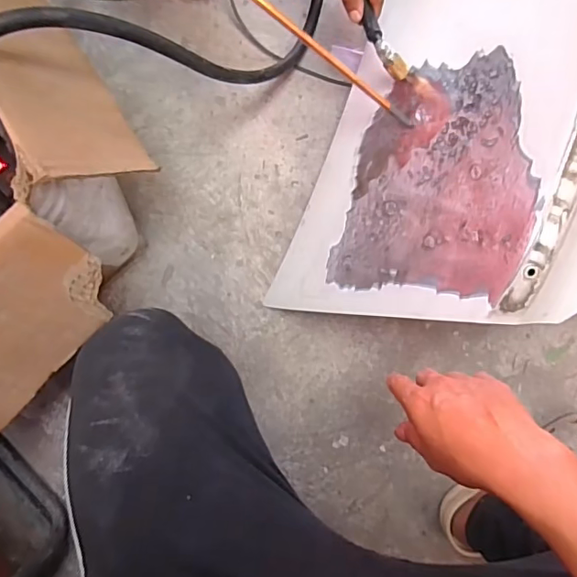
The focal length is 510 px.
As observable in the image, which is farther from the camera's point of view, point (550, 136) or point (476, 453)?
point (550, 136)

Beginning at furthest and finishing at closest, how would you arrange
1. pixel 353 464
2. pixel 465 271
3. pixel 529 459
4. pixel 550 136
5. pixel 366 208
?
pixel 353 464 > pixel 366 208 > pixel 465 271 > pixel 550 136 > pixel 529 459

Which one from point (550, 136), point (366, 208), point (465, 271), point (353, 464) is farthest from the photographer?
point (353, 464)

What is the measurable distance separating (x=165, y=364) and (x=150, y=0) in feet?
1.900

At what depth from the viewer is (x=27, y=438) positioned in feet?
2.388

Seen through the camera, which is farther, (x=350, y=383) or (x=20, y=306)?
(x=350, y=383)

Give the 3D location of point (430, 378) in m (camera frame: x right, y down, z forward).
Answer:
(0.122, 0.077, 0.445)

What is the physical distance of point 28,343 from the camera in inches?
20.65

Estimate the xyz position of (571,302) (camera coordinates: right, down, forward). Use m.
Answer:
(0.297, 0.014, 0.532)

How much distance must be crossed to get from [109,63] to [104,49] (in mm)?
23

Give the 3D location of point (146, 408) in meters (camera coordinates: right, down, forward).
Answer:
(-0.126, 0.106, 0.467)

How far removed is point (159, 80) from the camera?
771 mm

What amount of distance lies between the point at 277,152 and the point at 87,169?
33.2cm

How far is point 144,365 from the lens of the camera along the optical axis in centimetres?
48.6

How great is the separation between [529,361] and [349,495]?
31.7 centimetres

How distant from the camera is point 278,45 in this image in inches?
30.32

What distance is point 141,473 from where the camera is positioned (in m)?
0.444

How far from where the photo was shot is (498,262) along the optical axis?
507mm

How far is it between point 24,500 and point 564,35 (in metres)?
0.861

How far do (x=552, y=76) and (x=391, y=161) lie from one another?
193 mm

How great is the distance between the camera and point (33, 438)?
0.730 meters

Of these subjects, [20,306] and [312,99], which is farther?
[312,99]

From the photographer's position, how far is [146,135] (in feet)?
2.478
